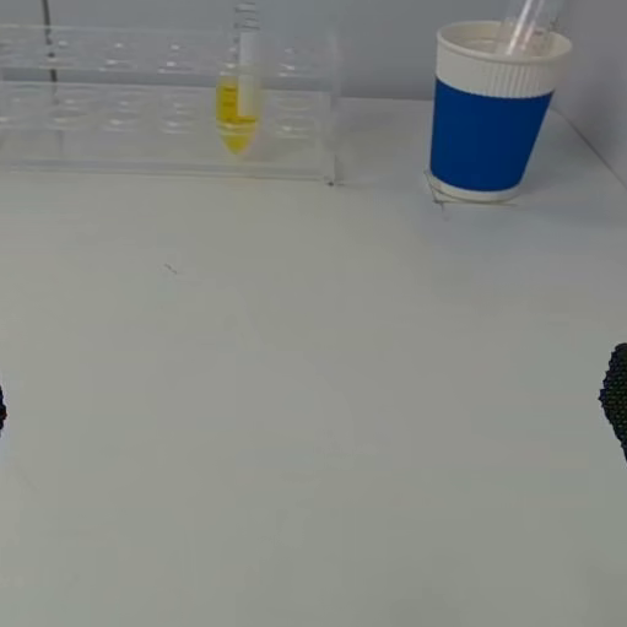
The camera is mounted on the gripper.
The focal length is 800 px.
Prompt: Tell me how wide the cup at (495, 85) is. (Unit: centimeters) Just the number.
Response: 6.3

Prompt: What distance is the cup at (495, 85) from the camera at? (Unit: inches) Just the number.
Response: 17.7

